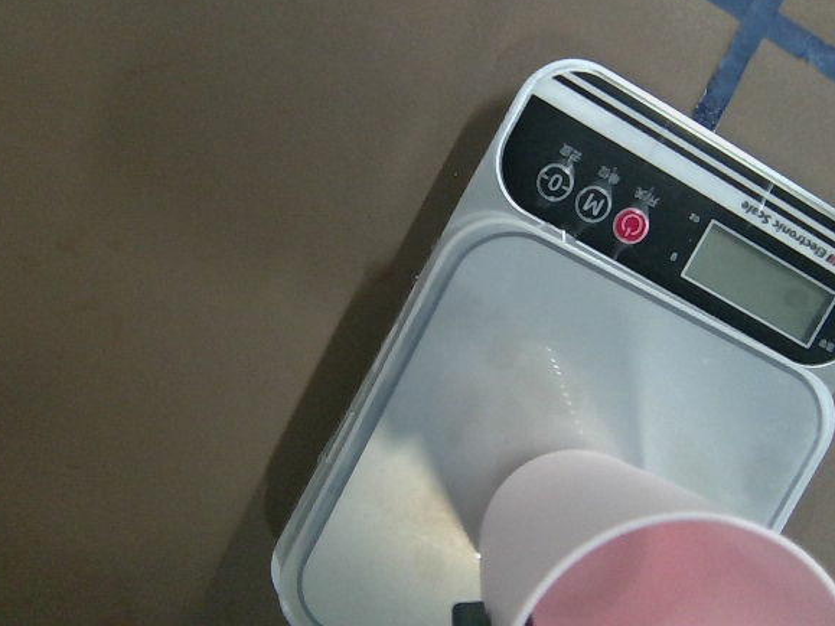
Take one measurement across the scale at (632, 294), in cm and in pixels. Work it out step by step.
Actual size ~ 14.7 cm
Edge pixels: (398, 319), (781, 527)
Size in pixels = sqrt((781 - 398)**2 + (527 - 319)**2) = 436 px
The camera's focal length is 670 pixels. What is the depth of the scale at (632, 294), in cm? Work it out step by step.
Distance = focal length * actual size / size in pixels = 670 * 14.7 / 436 = 22.6 cm
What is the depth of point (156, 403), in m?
0.230
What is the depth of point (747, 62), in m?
0.236
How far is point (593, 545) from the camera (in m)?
0.152
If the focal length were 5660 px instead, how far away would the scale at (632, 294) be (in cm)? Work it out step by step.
Distance = focal length * actual size / size in pixels = 5660 * 14.7 / 436 = 190.8 cm
